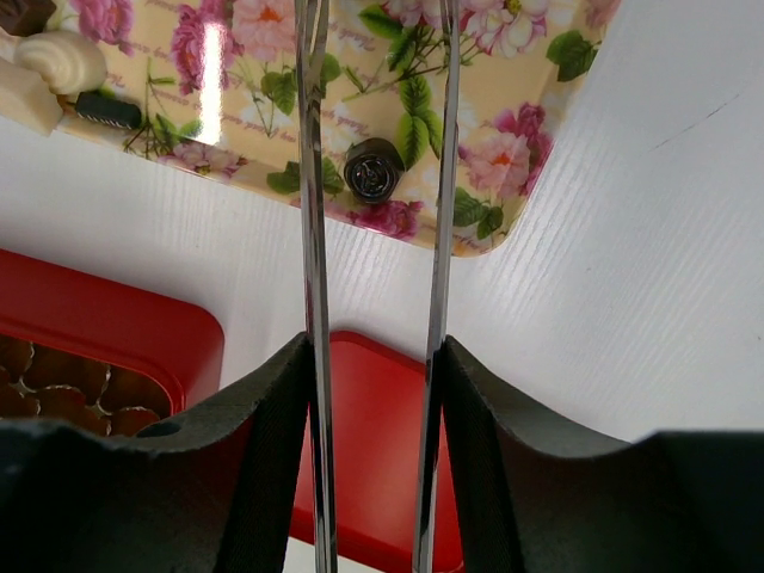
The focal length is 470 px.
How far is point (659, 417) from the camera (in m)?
0.28
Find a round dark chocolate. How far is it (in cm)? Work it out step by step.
Position in the image: (376, 167)
Edge pixels: (359, 142), (387, 199)
Span in pixels = sqrt((387 - 359)^2 + (199 - 142)^2) = 64 px
True span: about 2.8 cm
Depth = focal length * true span / span in pixels = 470 * 2.8 / 64 = 20.6 cm
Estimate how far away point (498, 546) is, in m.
0.08
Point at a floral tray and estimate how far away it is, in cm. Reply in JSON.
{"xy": [522, 156], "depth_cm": 20.9}
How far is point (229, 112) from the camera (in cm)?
21.6
